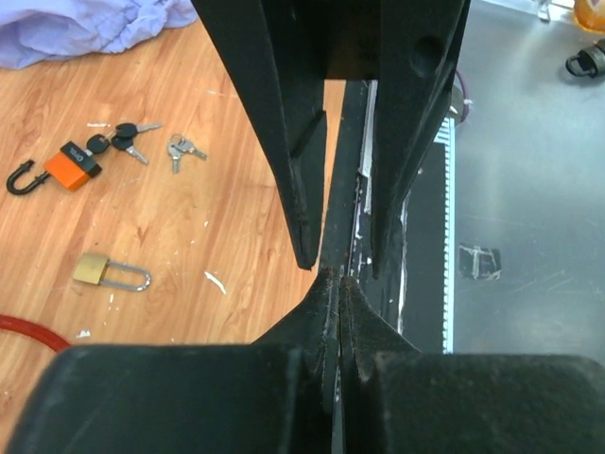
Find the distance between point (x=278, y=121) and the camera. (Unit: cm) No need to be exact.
12 cm

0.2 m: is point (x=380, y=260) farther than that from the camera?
No

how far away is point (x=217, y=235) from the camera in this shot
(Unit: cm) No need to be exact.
48 cm

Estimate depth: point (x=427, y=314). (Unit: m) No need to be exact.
0.47 m

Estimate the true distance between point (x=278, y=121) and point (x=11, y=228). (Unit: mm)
461 mm

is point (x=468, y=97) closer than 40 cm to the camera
No

